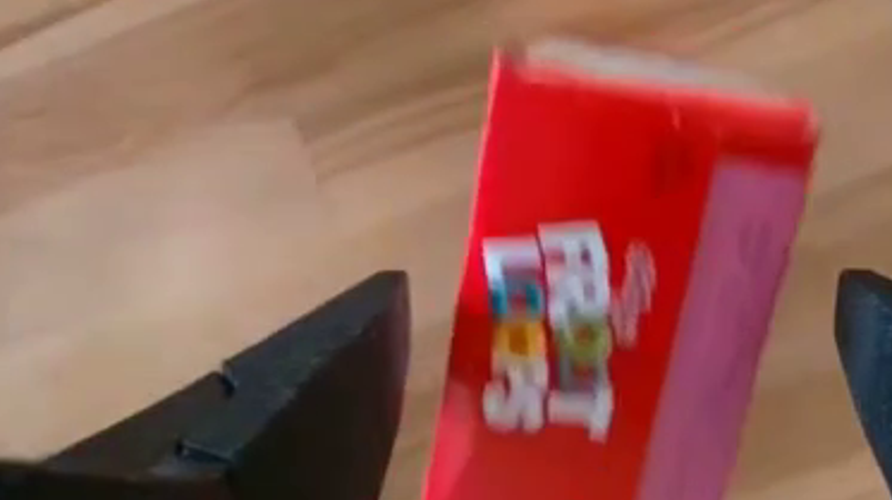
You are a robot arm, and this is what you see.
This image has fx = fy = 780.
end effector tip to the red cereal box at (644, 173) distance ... 18 millimetres
